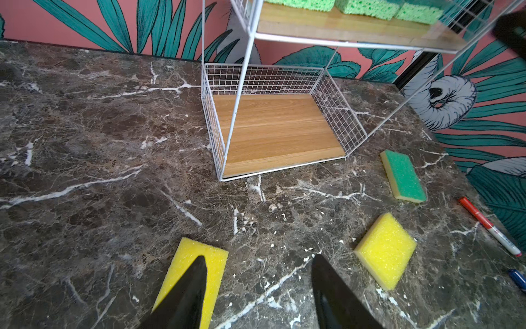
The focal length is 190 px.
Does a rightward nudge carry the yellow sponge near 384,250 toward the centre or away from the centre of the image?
away from the centre
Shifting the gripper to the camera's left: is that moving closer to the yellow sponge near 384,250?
no
